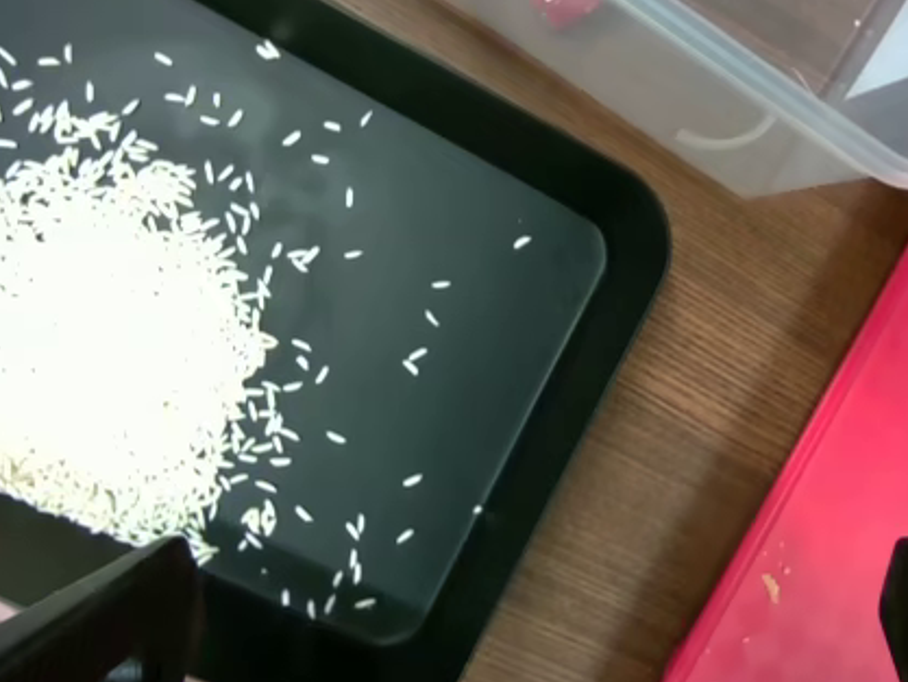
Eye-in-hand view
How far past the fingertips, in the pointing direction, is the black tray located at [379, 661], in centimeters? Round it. The forward distance from the fingertips along the tool axis to the black tray located at [379, 661] is 9 centimeters.
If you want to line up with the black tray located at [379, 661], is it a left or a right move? The black tray located at [379, 661] lies to the gripper's left.
